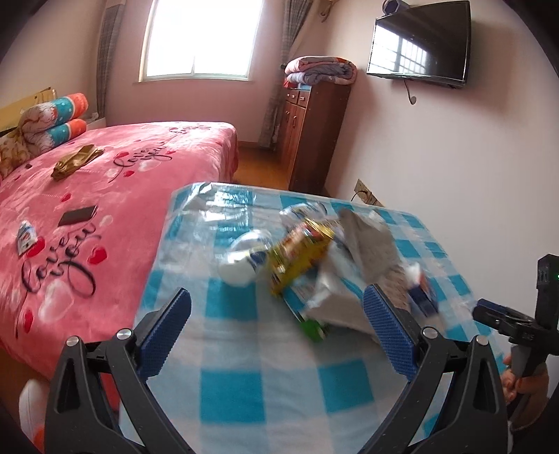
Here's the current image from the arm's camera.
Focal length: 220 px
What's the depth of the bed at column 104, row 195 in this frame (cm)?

51.1 centimeters.

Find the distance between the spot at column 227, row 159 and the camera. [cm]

115.7 centimeters.

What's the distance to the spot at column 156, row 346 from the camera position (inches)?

2.7 inches.

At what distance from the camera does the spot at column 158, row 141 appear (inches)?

37.4 inches.

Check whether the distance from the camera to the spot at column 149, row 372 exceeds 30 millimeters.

Yep.

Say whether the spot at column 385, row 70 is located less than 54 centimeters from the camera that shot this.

Nope.

